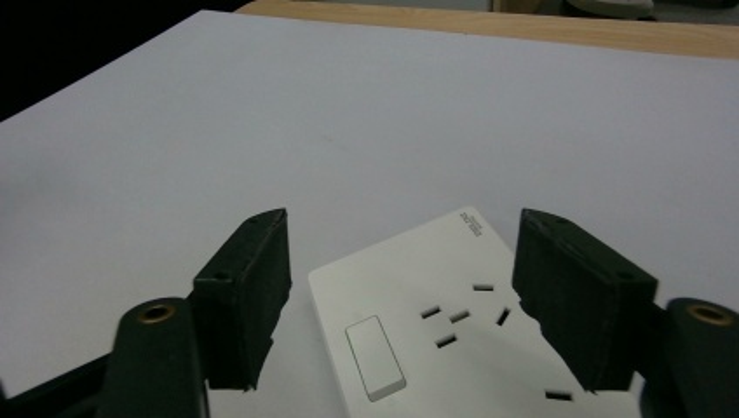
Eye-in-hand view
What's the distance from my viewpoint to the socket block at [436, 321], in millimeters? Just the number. 144
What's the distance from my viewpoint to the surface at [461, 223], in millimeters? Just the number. 173
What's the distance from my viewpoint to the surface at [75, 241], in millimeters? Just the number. 252
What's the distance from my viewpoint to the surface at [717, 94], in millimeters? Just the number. 233
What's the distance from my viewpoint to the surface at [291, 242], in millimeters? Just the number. 216
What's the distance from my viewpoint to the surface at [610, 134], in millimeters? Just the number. 226
